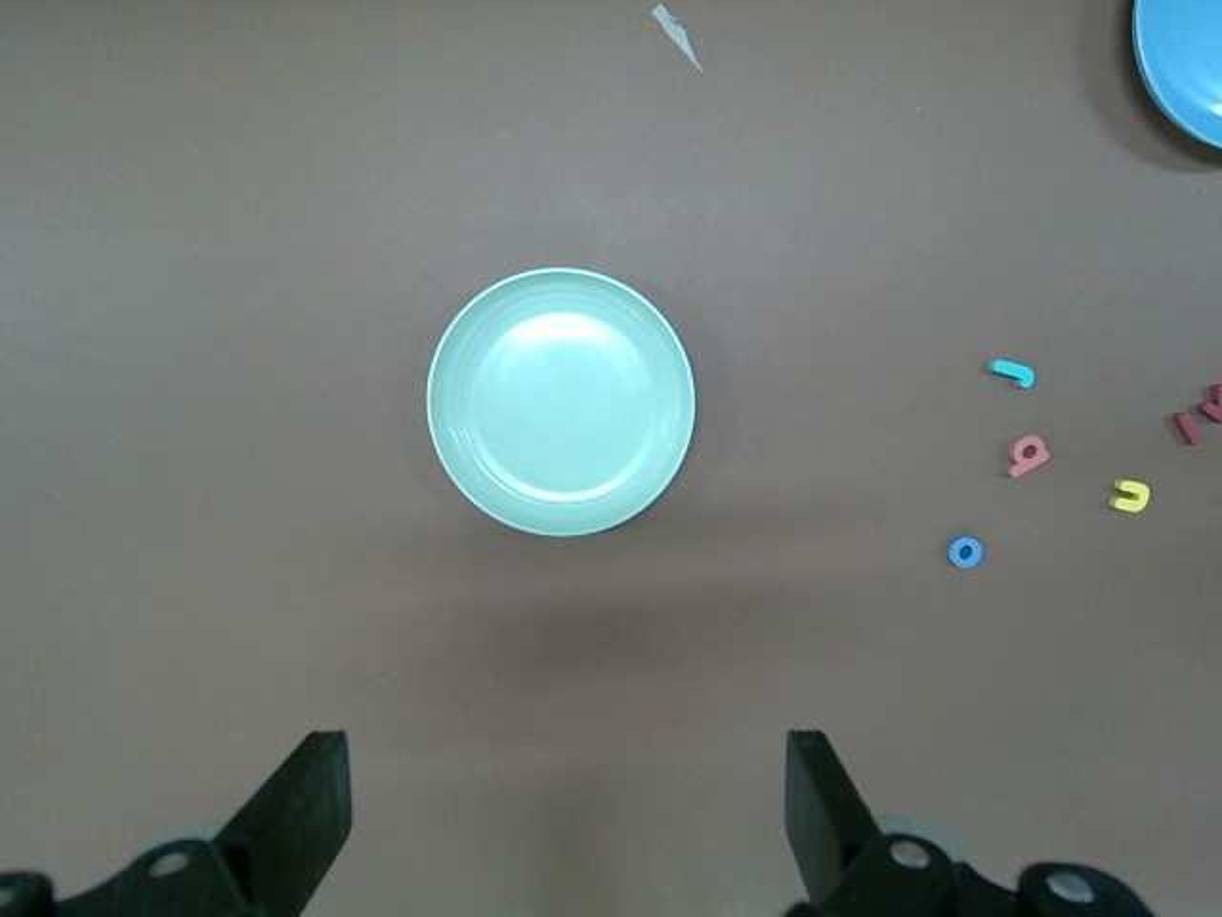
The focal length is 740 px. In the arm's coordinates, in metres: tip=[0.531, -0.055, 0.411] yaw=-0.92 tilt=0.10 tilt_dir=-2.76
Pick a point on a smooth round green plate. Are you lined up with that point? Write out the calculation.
Smooth round green plate: pixel (562, 390)
Where the gripper would land: (617, 448)
Offset right in the picture ≈ -0.042 m
Offset up in the picture ≈ 0.046 m
Picture right, in the arm's axes = (cos(yaw), sin(yaw)) = (cos(-0.92), sin(-0.92)) = (0.606, -0.796)
Picture up, in the arm's axes = (-sin(yaw), cos(yaw)) = (0.796, 0.606)
Move = offset right · picture right + offset up · picture up = -0.042 · (0.606, -0.796) + 0.046 · (0.796, 0.606) = (0.011, 0.061) m
Target = tip + move = (0.531, -0.055) + (0.011, 0.061) = (0.542, 0.006) m
Length of the move = √(0.011² + 0.061²) = 0.062 m
Lined up (within 0.02 m)? 0.062 ≥ 0.02, so no
